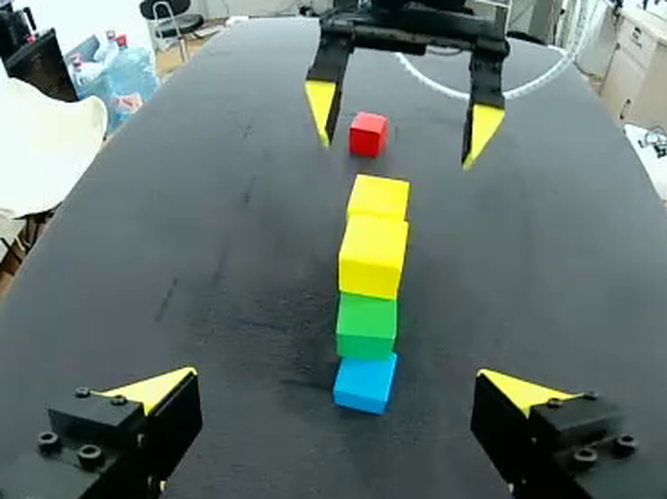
[INFO] the yellow cube seen at (372, 256) physical width (m): 0.029
[INFO] the green cube seen at (366, 319) width across (m): 0.029
[INFO] lens-to-yellow cube seen at (372, 256) distance (m): 0.181
